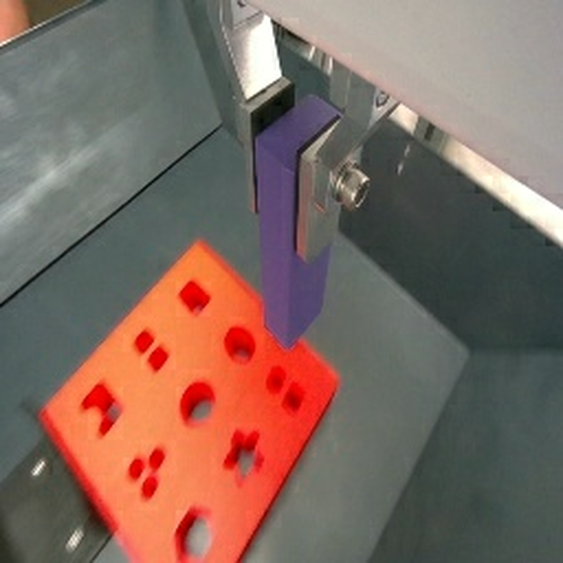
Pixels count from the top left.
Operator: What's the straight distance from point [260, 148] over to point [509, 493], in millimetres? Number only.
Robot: 342
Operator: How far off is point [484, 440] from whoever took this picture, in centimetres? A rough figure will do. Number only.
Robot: 36
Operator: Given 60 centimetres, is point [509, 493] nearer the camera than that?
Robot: yes
